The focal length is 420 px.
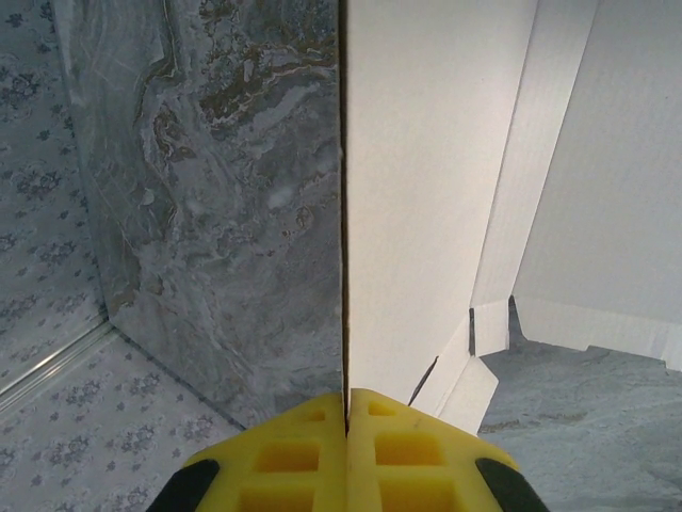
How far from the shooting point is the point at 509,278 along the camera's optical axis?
0.773 feet

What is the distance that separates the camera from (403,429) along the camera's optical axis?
2.87 inches

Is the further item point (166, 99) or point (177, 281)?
point (177, 281)

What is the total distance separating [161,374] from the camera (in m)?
0.69

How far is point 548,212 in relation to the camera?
213mm

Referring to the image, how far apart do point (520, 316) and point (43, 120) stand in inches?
19.38

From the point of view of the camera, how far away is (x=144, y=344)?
0.66 m

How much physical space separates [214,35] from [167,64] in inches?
2.35

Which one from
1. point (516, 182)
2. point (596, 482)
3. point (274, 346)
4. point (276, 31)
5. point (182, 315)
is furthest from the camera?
point (182, 315)

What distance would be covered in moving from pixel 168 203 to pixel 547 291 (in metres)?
0.35

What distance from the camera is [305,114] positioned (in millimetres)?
285

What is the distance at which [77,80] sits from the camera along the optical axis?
0.39 m

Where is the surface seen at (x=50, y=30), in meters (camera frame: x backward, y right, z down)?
(-0.390, -0.276, -0.214)

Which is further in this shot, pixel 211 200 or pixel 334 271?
pixel 211 200

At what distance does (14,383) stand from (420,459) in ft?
2.43

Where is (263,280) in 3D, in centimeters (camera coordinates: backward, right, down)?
(-40.8, -7.7, 2.3)

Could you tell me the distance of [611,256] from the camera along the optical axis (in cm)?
21.3

